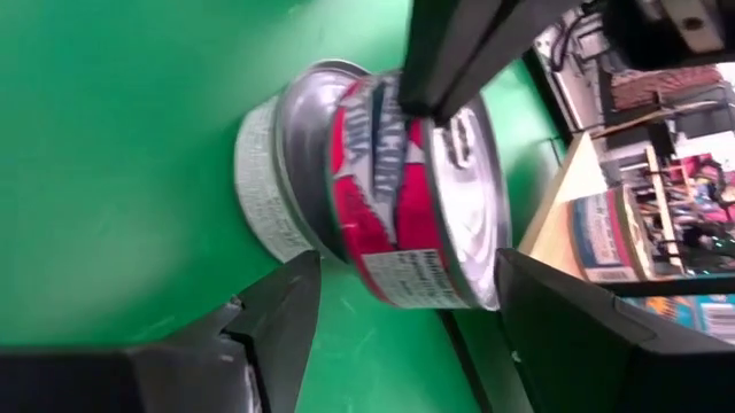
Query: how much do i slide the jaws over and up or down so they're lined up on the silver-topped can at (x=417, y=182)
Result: right: 0.2 centimeters and up: 2.9 centimeters
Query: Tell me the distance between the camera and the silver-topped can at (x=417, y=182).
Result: 9.0 centimeters
